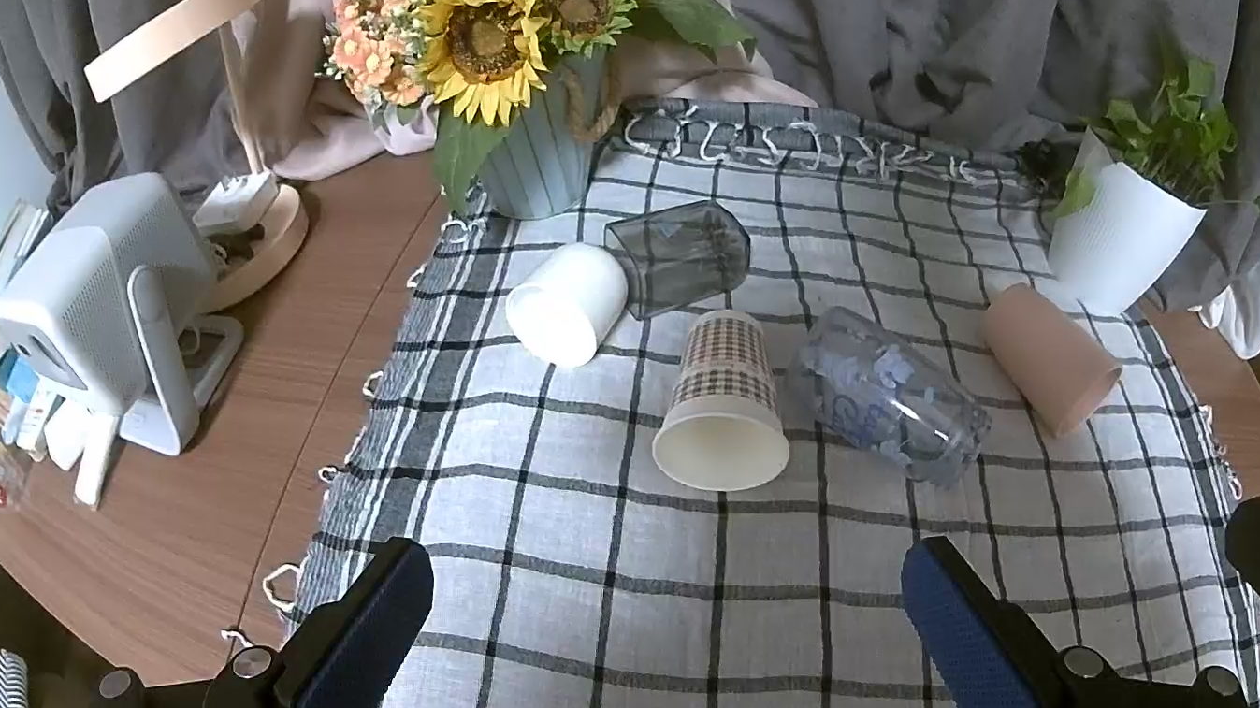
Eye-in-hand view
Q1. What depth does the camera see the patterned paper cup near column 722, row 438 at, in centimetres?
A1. 31.1 centimetres

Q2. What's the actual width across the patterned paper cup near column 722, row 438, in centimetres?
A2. 6.3 centimetres

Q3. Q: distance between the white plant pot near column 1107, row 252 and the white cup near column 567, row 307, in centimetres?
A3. 47.7 centimetres

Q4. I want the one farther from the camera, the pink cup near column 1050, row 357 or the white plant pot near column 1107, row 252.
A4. The white plant pot

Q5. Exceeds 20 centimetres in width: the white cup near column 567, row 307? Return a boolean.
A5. False

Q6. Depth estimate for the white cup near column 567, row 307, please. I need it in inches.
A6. 14.1 inches

